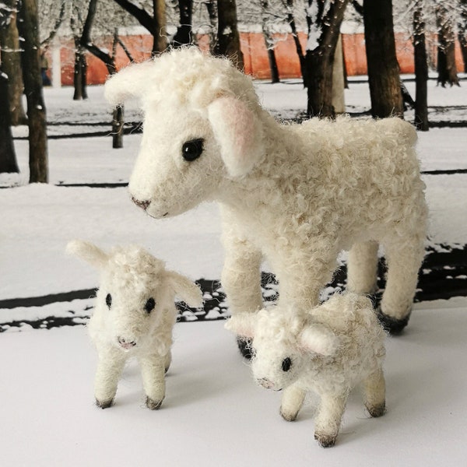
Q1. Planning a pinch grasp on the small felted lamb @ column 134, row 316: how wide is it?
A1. around 4.1 centimeters

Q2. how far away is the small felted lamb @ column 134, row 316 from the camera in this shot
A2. around 36.1 centimeters

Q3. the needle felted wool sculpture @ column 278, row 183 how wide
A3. around 7.0 centimeters

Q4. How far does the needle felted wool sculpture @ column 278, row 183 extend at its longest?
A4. around 13.5 centimeters

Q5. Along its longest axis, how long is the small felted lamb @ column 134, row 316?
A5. around 6.0 centimeters

